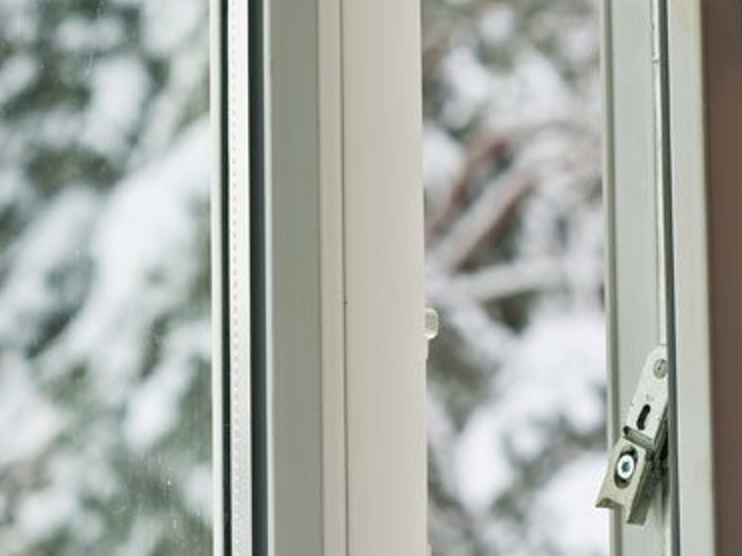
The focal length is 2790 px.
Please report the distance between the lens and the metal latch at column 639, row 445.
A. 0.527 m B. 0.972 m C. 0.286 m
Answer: B. 0.972 m
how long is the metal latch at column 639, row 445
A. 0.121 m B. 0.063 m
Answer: B. 0.063 m
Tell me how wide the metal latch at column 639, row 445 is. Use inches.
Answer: 0.7 in
